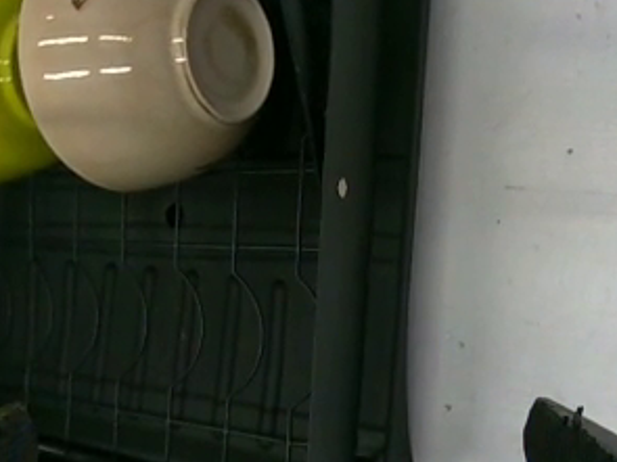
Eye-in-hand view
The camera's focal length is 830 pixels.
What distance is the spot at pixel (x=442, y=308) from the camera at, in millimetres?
Its depth is about 403mm.
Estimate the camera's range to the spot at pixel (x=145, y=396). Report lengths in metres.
It's roughly 0.455m from the lens.
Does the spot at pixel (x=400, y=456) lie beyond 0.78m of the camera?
no
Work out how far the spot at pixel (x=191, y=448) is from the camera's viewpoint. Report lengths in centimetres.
Depth: 43.5cm.
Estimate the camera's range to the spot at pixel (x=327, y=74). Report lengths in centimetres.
The spot at pixel (x=327, y=74) sits about 32.3cm away.
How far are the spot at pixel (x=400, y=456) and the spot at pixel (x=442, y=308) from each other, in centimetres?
Just about 7.5cm.
